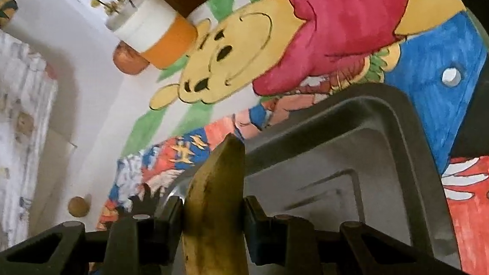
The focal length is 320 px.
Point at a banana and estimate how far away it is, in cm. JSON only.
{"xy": [214, 252], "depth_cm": 10.7}
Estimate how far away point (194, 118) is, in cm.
31.2
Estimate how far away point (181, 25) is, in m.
0.41
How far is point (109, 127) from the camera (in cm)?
46.8
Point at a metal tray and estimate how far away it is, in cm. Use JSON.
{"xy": [349, 157], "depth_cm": 16.0}
